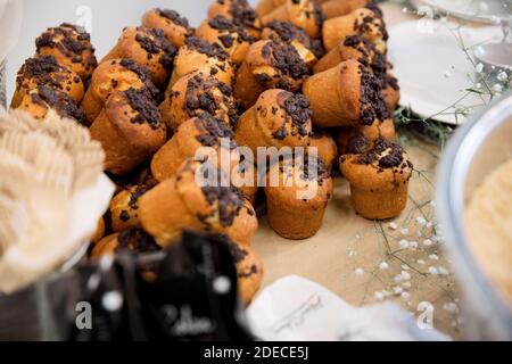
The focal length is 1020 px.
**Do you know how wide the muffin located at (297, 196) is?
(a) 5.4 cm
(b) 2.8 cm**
(a) 5.4 cm

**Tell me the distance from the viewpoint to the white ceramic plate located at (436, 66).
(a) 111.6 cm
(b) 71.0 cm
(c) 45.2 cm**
(a) 111.6 cm

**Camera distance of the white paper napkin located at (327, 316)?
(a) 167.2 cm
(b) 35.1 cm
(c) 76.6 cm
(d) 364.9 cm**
(c) 76.6 cm

